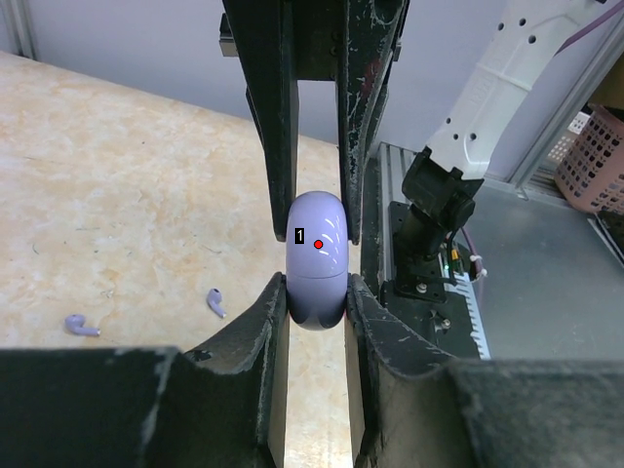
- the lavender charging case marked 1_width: 20 mm
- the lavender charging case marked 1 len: 45 mm
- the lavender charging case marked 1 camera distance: 120 mm
